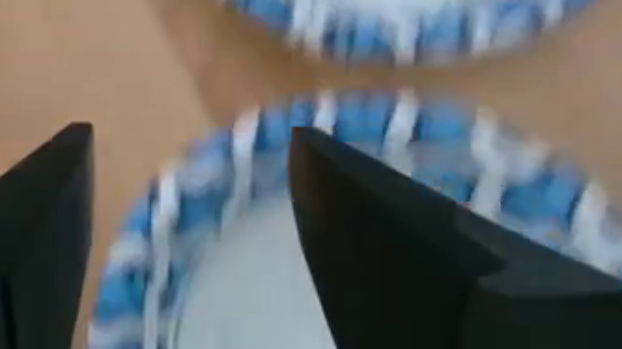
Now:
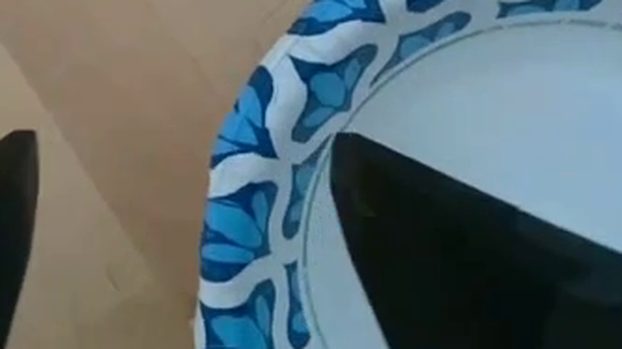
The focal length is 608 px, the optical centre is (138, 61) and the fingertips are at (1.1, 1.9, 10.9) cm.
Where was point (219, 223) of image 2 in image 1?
[106, 289]
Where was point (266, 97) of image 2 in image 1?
[154, 206]
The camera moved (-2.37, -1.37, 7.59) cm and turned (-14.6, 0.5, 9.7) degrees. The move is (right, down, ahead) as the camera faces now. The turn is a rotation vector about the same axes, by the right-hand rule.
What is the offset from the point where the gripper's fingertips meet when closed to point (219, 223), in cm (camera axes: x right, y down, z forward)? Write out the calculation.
In image 1: (106, 289)
Lens distortion: small
Corrected for the turn = (106, 289) rotated by (14.6, -0.5, -9.7) degrees = (127, 128)
Shift in y = 128 − 223 = -95 px
Pixels from centre = 128 − 61 = 67 px
Depth = (focal length × move down − pixels from centre × move ahead) ÷ shift = (608 × (-1.37) − 67 × 7.59) ÷ (-95) = (-832.96 − 508.53) ÷ (-95) = -1341.49 ÷ (-95) = 14.1 cm
Right of the camera = (x − centre x) × depth ÷ focal length = (219 − 138) × 14.1 ÷ 608 = 1.9 cm
Down from the camera = (y − centre y) × depth ÷ focal length = (223 − 61) × 14.1 ÷ 608 = 3.8 cm
Offset = (right, down, depth) − fingertips = (1.9, 3.8, 14.1) − (1.1, 1.9, 10.9) = (0.8, 1.9, 3.2) cm
Would the fingertips close on that exact spot? no
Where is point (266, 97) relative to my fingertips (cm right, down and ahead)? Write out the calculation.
In image 1: (154, 206)
Lens distortion: small
Corrected for the turn = (154, 206) rotated by (14.6, -0.5, -9.7) degrees = (159, 45)
Shift in x = 159 − 266 = -107 px
Pixels from centre = 159 − 138 = 21 px
Depth = (focal length × move right − pixels from centre × move ahead) ÷ shift = (608 × (-2.37) − 21 × 7.59) ÷ (-107) = (-1440.96 − 159.39) ÷ (-107) = -1600.35 ÷ (-107) = 15.0 cm
Right of the camera = (x − centre x) × depth ÷ focal length = (266 − 138) × 15.0 ÷ 608 = 3.2 cm
Down from the camera = (y − centre y) × depth ÷ focal length = (97 − 61) × 15.0 ÷ 608 = 0.9 cm
Offset = (right, down, depth) − fingertips = (3.2, 0.9, 15.0) − (1.1, 1.9, 10.9) = (2.1, -1.0, 4.1) cm
Would the fingertips close on that exact spot? no
